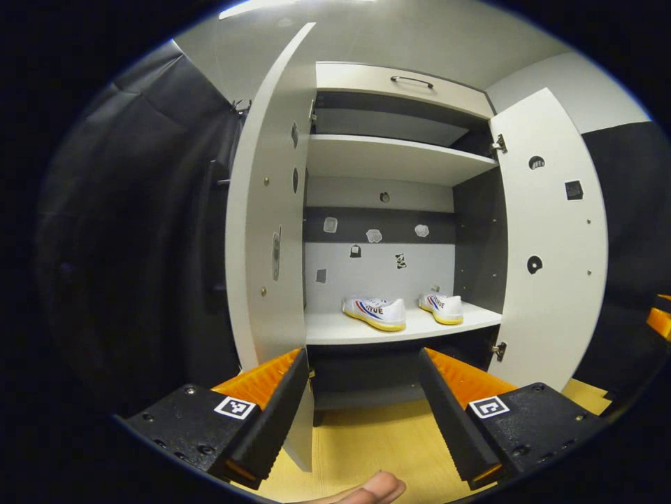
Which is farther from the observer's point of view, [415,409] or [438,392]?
[415,409]

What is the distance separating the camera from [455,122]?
47.9cm

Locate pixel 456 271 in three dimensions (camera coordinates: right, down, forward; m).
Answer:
(0.394, 0.074, 0.649)

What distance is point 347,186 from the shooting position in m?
0.658

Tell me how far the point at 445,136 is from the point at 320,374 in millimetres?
896

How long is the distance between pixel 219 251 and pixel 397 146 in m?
0.780

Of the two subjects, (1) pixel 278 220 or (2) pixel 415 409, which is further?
(2) pixel 415 409

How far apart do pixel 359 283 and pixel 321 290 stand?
0.116 metres

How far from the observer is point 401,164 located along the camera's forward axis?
0.528 metres

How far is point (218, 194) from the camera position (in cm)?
83.7

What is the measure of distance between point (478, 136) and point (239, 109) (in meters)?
1.117

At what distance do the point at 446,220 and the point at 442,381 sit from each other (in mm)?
685

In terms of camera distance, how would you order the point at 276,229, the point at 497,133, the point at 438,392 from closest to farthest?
the point at 438,392 → the point at 276,229 → the point at 497,133

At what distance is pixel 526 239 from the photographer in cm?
33.8

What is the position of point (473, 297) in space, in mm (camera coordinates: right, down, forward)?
(396, 152, 543)

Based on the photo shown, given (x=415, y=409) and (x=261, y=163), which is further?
(x=415, y=409)

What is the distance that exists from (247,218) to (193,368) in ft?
2.726

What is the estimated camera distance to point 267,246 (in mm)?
179

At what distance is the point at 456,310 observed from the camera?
0.401m

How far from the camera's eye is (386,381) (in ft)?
1.511

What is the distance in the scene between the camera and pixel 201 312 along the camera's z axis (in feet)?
2.336

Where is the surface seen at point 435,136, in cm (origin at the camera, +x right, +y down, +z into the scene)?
(31.4, -43.6, 58.5)

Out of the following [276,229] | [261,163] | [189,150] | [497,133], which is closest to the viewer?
[261,163]
